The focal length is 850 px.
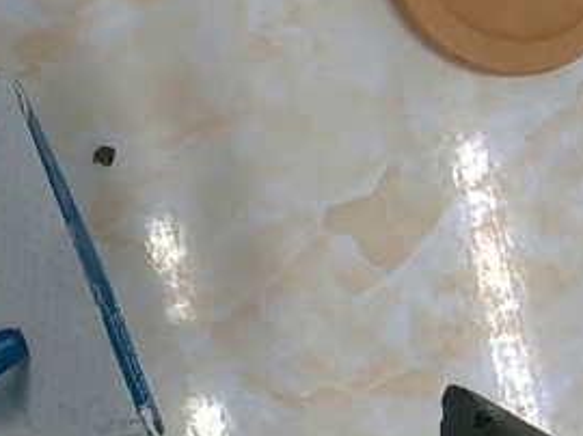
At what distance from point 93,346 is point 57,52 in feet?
0.31

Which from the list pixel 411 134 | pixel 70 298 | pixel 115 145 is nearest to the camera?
pixel 70 298

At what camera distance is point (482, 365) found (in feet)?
0.95

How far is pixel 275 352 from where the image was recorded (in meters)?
0.28

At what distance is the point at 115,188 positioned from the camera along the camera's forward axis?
0.868 ft

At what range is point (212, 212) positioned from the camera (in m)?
0.27

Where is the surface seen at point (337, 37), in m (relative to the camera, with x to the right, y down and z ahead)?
(0.014, -0.057, 0.281)

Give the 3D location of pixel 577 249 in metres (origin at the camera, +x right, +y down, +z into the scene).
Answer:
(0.096, 0.011, 0.298)

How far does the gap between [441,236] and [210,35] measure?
0.10 m

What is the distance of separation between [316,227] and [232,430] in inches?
2.83

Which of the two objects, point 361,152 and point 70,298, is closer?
point 70,298

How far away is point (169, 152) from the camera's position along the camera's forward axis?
26.9cm

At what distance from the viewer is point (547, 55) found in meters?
0.29

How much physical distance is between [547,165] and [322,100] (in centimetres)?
7.9

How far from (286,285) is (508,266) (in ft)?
0.25

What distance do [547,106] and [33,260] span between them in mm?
176

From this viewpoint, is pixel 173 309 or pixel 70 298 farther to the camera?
pixel 173 309

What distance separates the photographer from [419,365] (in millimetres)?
286

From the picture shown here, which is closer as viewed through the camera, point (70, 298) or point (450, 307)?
point (70, 298)

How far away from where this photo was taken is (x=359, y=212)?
0.28m

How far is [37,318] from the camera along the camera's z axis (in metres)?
0.23

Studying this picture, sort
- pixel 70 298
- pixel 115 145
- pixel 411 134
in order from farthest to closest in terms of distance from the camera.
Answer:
pixel 411 134 > pixel 115 145 > pixel 70 298

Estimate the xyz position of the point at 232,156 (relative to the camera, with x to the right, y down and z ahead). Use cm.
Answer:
(-1.9, -1.9, 27.3)
